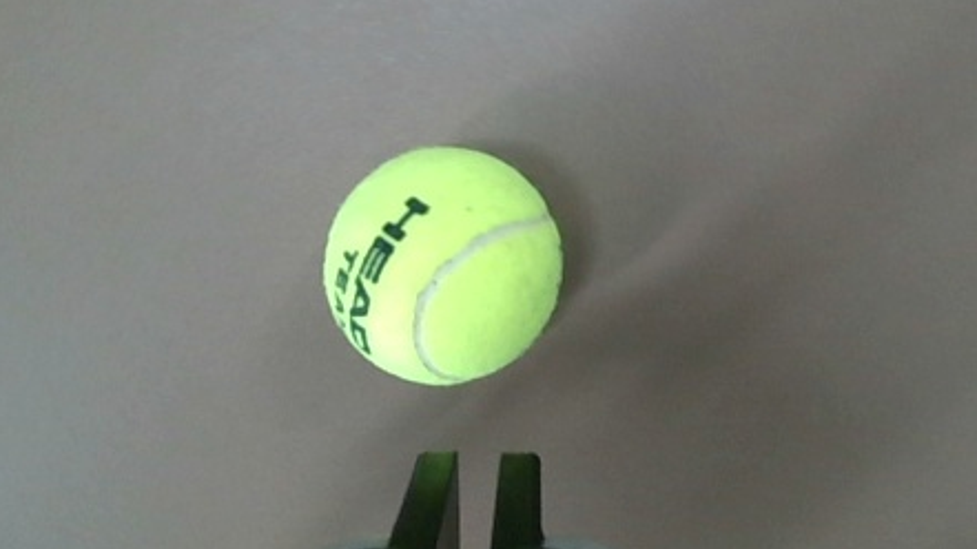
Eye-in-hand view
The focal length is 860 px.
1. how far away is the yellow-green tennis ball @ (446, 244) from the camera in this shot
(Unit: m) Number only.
0.214
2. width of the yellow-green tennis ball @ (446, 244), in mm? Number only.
63
